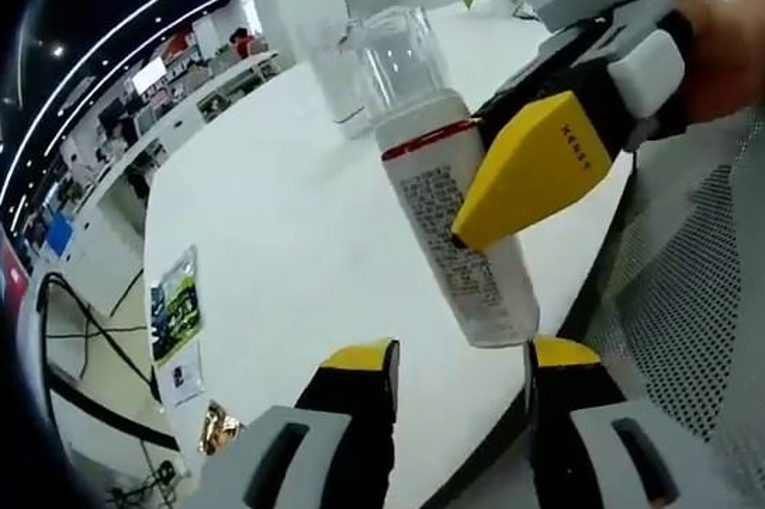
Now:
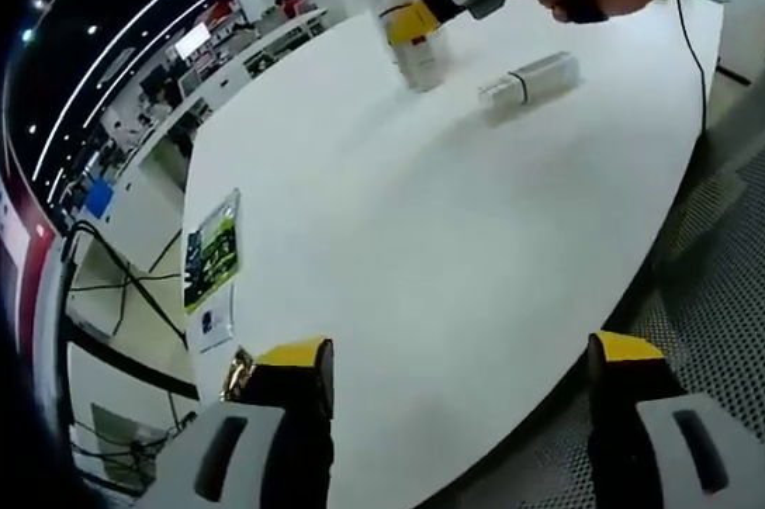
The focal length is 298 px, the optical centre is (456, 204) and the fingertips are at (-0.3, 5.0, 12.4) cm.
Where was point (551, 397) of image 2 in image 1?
[505, 419]
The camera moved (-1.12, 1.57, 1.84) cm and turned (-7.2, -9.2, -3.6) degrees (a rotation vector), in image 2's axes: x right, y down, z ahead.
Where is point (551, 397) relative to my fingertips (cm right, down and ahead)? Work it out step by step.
Same point in image 1: (505, 419)
Lens distortion: too large to triangulate
Estimated depth: about 13.0 cm
Right of the camera: about 5.1 cm
Down from the camera: about 10.4 cm
From the fingertips = (right, down, depth) - fingertips = (5.1, 10.4, 13.0) - (-0.3, 5.0, 12.4) = (5.4, 5.4, 0.6) cm
If I closed now, would that point be between the fingertips? no
